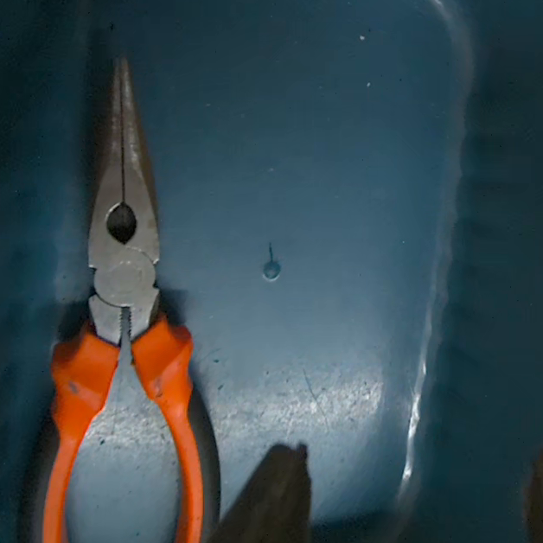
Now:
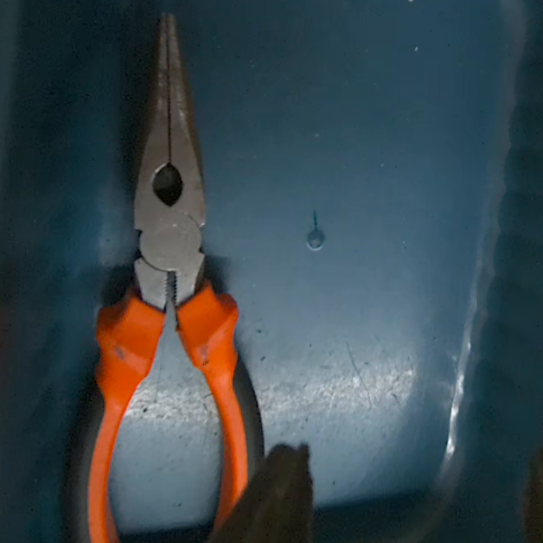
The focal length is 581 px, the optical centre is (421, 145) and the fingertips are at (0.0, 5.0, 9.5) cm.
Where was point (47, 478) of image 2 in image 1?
[2, 512]
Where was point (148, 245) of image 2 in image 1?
[102, 282]
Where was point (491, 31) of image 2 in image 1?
[441, 66]
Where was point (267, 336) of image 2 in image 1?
[224, 365]
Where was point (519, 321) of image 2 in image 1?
[470, 345]
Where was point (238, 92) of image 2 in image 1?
[193, 130]
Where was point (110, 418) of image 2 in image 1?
[65, 451]
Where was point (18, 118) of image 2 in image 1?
out of view
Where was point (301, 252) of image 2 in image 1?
[257, 283]
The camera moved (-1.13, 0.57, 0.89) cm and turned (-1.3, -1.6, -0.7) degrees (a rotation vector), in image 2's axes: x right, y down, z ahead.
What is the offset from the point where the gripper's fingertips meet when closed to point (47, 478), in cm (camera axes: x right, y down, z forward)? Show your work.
Match in image 1: (2, 512)
Lens distortion: small
With the camera's turn undone = (2, 512) rotated by (1.3, 1.6, 0.7) degrees = (27, 482)
Disparity in x = 27 - 47 = -20 px
Pixels from centre = 27 - 421 = -394 px
Depth = (focal length × move right - pixels from centre × move ahead) / disparity = (581 × (-1.13) - (-394) × 0.89) / (-20) = (-656.53 - (-350.66)) / (-20) = -305.87 / (-20) = 15.3 cm
Right of the camera ≈ -9.9 cm
Down from the camera ≈ 8.2 cm
From the fingertips = (right, down, depth) - fingertips = (-9.9, 8.2, 15.3) - (0.0, 5.0, 9.5) = (-9.9, 3.2, 5.8) cm
Would the fingertips close on that exact spot? no
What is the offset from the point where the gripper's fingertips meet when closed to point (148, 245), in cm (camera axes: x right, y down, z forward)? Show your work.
Match in image 1: (102, 282)
Lens distortion: small
With the camera's turn undone = (102, 282) rotated by (1.3, 1.6, 0.7) degrees = (123, 263)
Disparity in x = 123 - 148 = -25 px
Pixels from centre = 123 - 421 = -298 px
Depth = (focal length × move right - pixels from centre × move ahead) / disparity = (581 × (-1.13) - (-298) × 0.89) / (-25) = (-656.53 - (-265.22)) / (-25) = -391.31 / (-25) = 15.7 cm
Right of the camera ≈ -7.4 cm
Down from the camera ≈ 2.5 cm
From the fingertips = (right, down, depth) - fingertips = (-7.4, 2.5, 15.7) - (0.0, 5.0, 9.5) = (-7.4, -2.5, 6.2) cm
Would the fingertips close on that exact spot? no
